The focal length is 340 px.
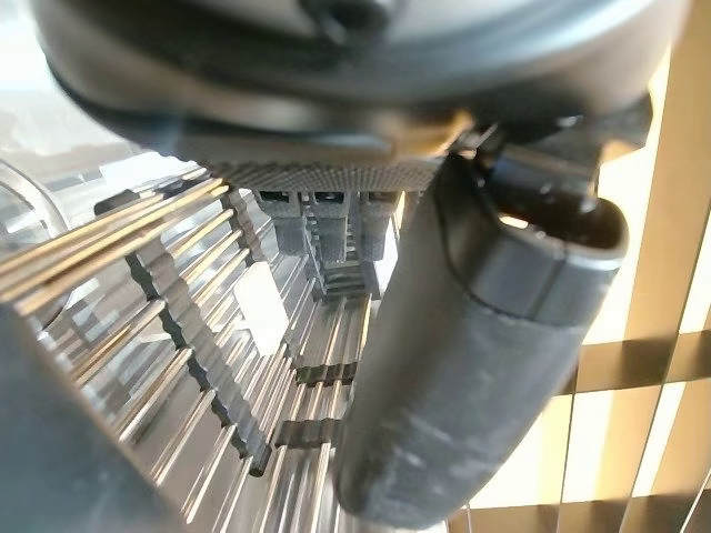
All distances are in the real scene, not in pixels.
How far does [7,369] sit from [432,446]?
0.238 ft

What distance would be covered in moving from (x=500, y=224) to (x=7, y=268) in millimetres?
120

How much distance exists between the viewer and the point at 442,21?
0.129 ft

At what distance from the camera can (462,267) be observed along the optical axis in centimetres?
4.8

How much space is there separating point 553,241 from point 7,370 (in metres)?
0.085

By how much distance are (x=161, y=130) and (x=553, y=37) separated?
0.194 ft

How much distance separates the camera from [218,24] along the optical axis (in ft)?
0.137

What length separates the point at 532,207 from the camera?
0.180 ft

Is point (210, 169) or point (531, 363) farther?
point (210, 169)

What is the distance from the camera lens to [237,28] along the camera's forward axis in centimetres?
4.2

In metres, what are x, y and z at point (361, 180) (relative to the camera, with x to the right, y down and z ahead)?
(-0.002, -0.025, 0.084)

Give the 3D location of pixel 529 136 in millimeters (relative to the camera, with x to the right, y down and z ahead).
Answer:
(25, -23, 52)

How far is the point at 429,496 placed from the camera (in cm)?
7.2

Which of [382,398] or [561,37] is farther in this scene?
[382,398]

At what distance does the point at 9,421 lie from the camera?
2.11 inches

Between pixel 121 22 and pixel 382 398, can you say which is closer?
pixel 121 22

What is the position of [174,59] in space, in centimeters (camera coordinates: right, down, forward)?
(-2.6, -3.0, 4.5)

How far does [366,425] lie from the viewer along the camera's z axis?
0.071m

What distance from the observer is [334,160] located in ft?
0.215
